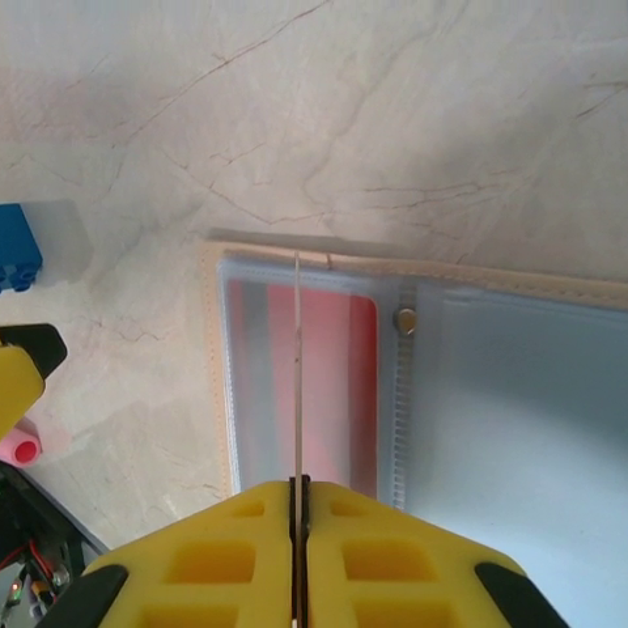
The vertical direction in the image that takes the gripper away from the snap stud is down.
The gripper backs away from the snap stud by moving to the left.
